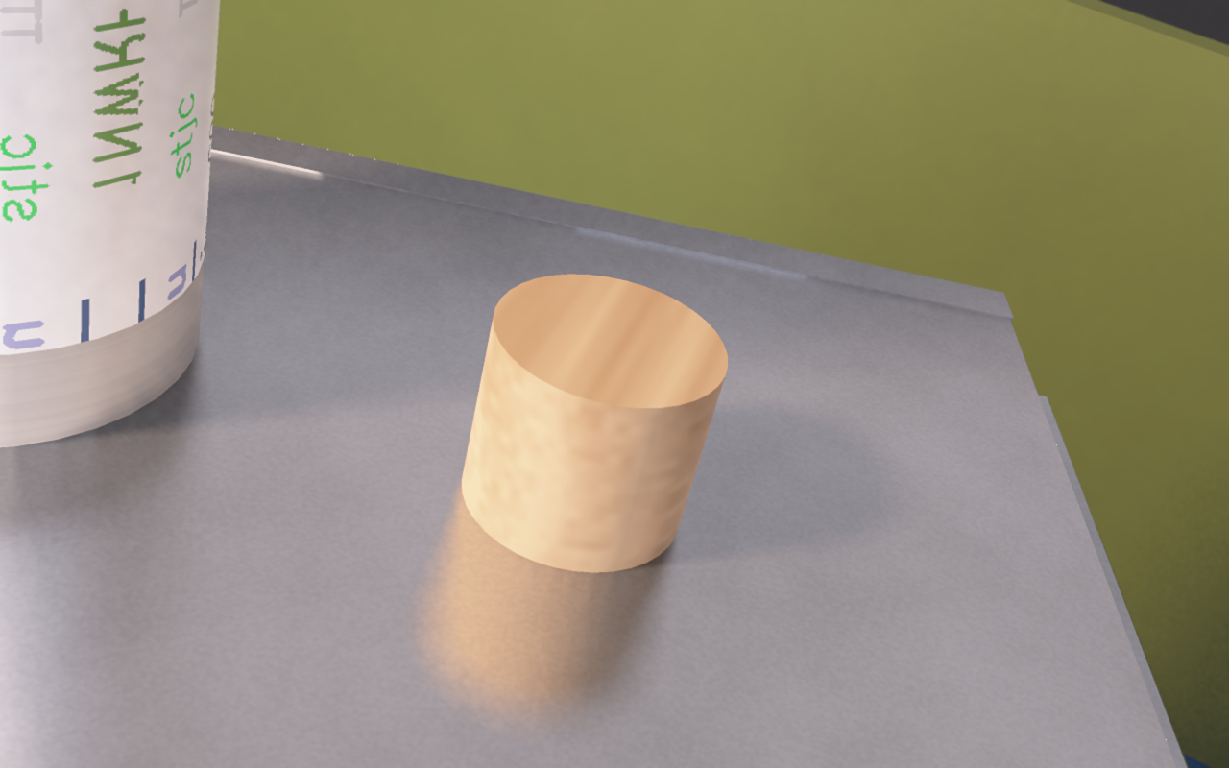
| the cylinder at pixel x=590, y=420 distance from lens | 17.9cm |
| point-to-point distance the cylinder at pixel x=590, y=420–pixel x=761, y=700 | 4.2cm |
| pixel x=259, y=548 or pixel x=910, y=420 farther away | pixel x=910, y=420 |
| pixel x=761, y=700 vs pixel x=329, y=58 nearer camera | pixel x=761, y=700 |
| distance between pixel x=726, y=404 and pixel x=910, y=420 | 3.3cm |
| further back: pixel x=518, y=541 or pixel x=726, y=404 | pixel x=726, y=404 |
